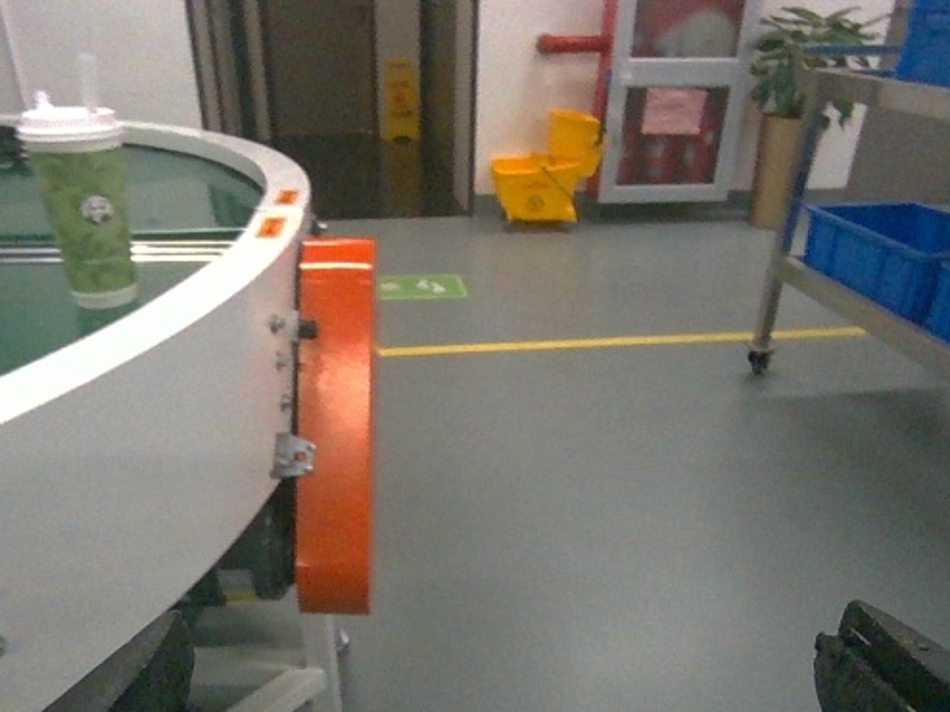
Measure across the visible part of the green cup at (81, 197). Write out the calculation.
Physical size ≈ 7.5 cm
Edge pixels: (47, 210), (125, 183)
Size in the image = √((125 − 47)² + (210 − 183)²) = 83 px
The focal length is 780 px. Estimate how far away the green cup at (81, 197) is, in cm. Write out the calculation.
Depth = focal length × physical size ÷ size in the image = 780 × 7.5 ÷ 83 = 70.5 cm
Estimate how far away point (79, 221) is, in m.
0.730
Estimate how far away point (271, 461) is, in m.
0.836
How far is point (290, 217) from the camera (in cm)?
93.7
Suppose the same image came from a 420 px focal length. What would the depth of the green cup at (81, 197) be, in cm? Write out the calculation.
Depth = focal length × physical size ÷ size in the image = 420 × 7.5 ÷ 83 = 38.0 cm
